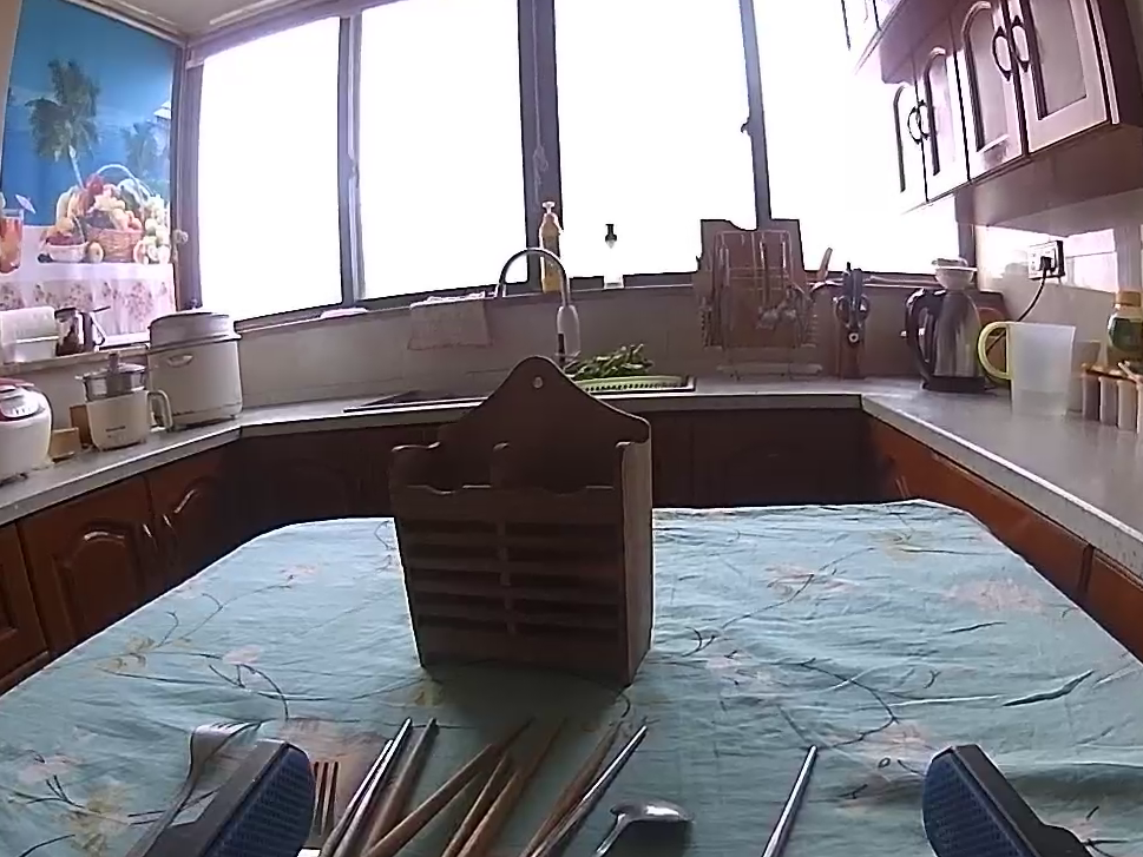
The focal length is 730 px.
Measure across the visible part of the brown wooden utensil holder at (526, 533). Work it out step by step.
True size ≈ 18.4 cm
Edges: (521, 361), (521, 668)
Apparent size = 668 − 361 = 307 px
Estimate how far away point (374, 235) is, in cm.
230.0
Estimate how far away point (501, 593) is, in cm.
40.2
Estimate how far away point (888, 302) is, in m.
1.74
